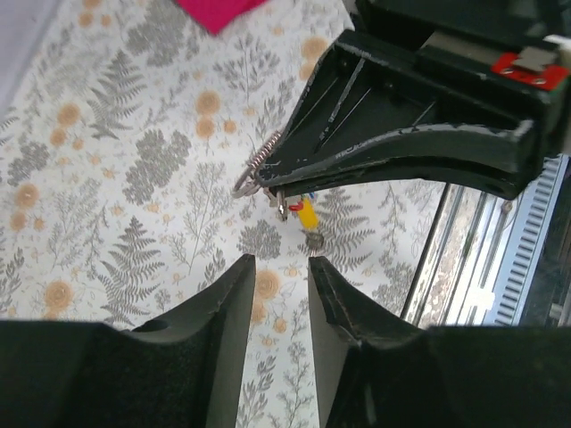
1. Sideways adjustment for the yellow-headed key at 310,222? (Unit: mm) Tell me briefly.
It comes to 35 mm right.
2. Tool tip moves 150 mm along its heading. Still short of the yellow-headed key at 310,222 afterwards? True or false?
True
